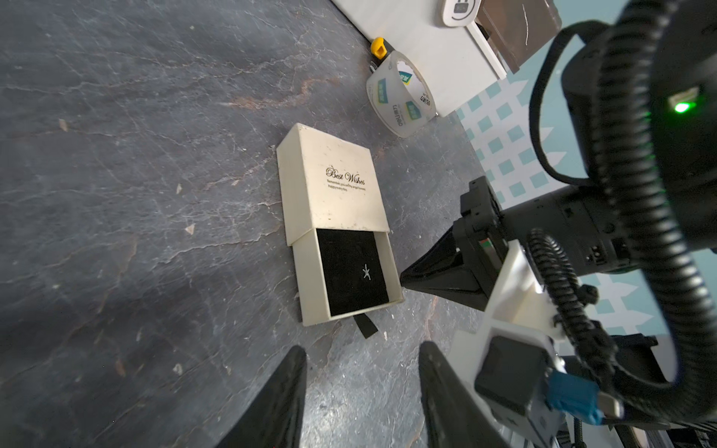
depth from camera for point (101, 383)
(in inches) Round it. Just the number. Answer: 4
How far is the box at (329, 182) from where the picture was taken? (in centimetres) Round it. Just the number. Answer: 18
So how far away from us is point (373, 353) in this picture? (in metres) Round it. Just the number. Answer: 0.20
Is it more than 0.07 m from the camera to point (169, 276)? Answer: Yes.
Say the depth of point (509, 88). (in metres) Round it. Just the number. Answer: 0.61
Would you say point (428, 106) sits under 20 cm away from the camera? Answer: No.
